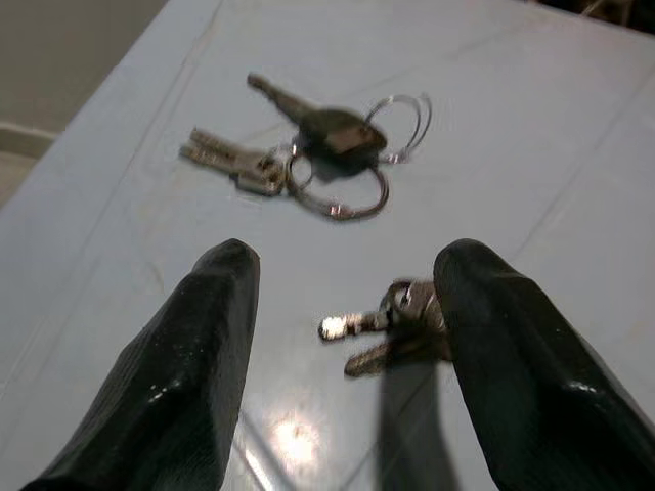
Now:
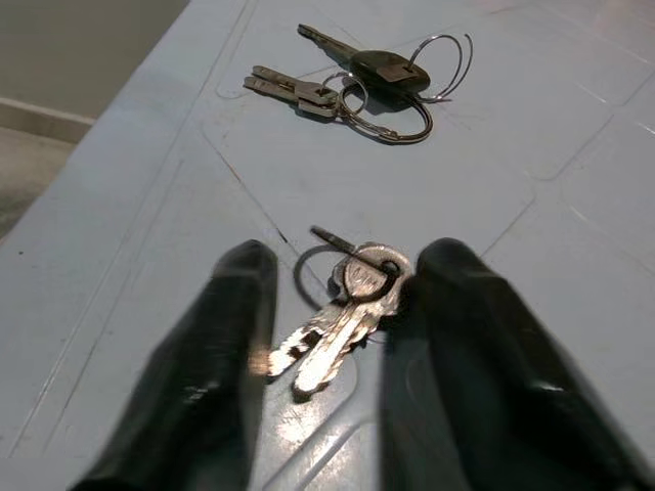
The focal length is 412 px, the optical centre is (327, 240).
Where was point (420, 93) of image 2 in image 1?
[376, 155]
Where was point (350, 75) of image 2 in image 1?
[300, 137]
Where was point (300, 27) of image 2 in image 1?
[250, 77]
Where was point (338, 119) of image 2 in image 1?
[283, 192]
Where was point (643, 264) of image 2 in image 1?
[607, 355]
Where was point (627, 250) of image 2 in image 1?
[591, 338]
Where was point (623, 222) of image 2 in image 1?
[587, 302]
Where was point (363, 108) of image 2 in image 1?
[313, 178]
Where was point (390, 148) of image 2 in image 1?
[340, 225]
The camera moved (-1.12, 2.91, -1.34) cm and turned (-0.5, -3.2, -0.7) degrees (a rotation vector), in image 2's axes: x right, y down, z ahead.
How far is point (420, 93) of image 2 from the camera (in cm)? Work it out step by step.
Match in image 1: (376, 155)
Lens distortion: small
Corrected for the turn = (376, 155) rotated by (0.5, 3.2, 0.7) degrees = (401, 151)
Shift in y = 151 - 93 = 58 px
Pixels from centre = 151 - 240 = -89 px
Depth = (focal length × move down - pixels from centre × move ahead) / shift = (412 × 2.91 - (-89) × (-1.34)) / 58 = (1198.92 - 119.26) / 58 = 1079.66 / 58 = 18.6 cm
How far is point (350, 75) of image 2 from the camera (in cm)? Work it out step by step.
Match in image 1: (300, 137)
Lens distortion: small
Corrected for the turn = (300, 137) rotated by (0.5, 3.2, 0.7) degrees = (324, 133)
Shift in y = 133 - 75 = 58 px
Pixels from centre = 133 - 240 = -107 px
Depth = (focal length × move down - pixels from centre × move ahead) / shift = (412 × 2.91 - (-107) × (-1.34)) / 58 = (1198.92 - 143.38) / 58 = 1055.54 / 58 = 18.2 cm
